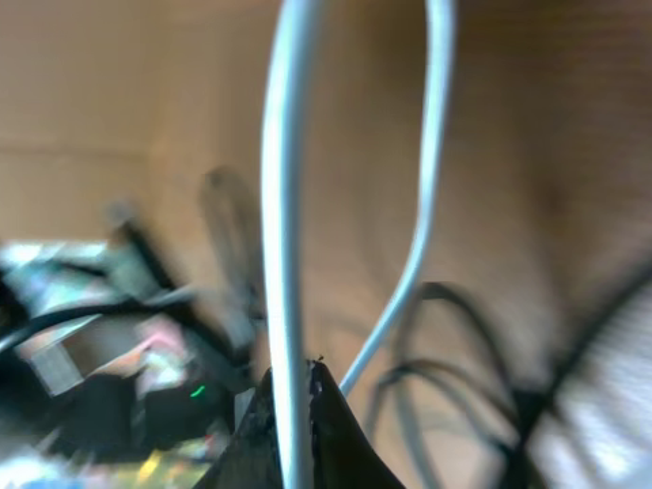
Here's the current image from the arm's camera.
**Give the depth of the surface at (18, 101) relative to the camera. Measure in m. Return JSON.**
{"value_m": 0.742}

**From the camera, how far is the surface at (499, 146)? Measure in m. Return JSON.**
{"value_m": 0.183}

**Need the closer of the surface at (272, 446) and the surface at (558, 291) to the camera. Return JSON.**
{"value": "surface at (272, 446)"}

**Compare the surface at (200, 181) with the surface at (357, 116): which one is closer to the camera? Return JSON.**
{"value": "surface at (357, 116)"}

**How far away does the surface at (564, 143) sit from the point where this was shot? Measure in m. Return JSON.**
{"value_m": 0.161}

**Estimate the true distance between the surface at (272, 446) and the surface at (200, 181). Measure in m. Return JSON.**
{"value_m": 0.569}

